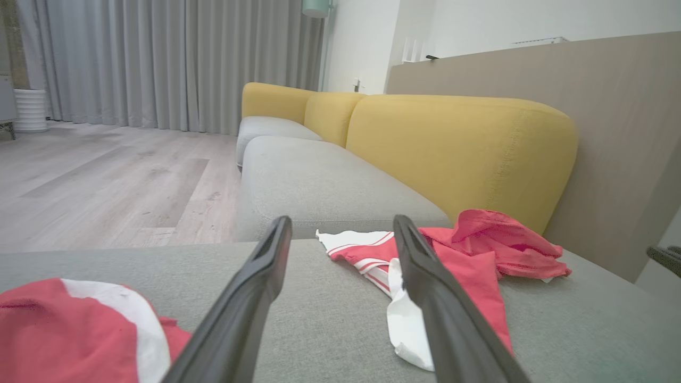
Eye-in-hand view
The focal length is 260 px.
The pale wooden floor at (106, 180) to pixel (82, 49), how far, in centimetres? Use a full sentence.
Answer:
In the real scene, the pale wooden floor at (106, 180) and pixel (82, 49) are separated by 228.6 cm, point to point.
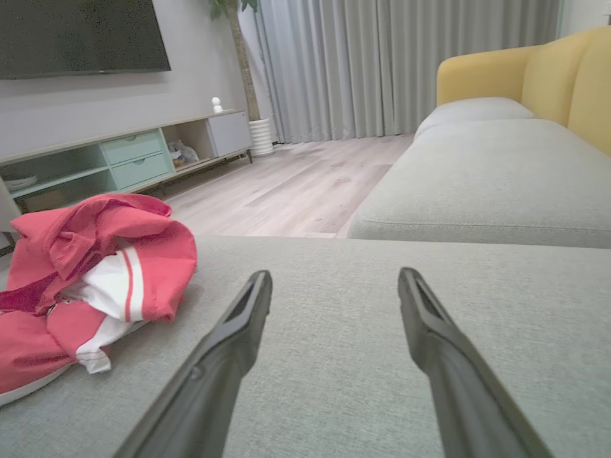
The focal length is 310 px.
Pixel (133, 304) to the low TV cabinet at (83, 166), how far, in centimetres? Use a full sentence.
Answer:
In the real scene, pixel (133, 304) and the low TV cabinet at (83, 166) are separated by 223.6 cm, point to point.
